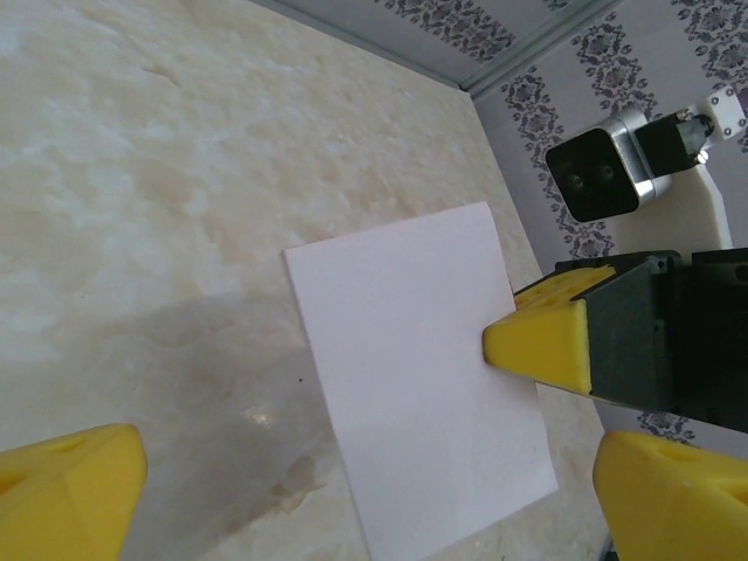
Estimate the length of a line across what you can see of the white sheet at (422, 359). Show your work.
Actual size: about 12.2 cm
Edges: (384, 225), (472, 533)
Apparent size = sqrt((472 - 384)^2 + (533 - 225)^2) = 320 px
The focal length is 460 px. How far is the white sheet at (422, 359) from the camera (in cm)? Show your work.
Distance from the camera = focal length * actual size / apparent size = 460 * 12.2 / 320 = 17.5 cm
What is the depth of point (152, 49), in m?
0.341
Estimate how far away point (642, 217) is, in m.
0.209
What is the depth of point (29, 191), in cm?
24.8
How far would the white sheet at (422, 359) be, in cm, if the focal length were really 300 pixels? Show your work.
Distance from the camera = focal length * actual size / apparent size = 300 * 12.2 / 320 = 11.4 cm
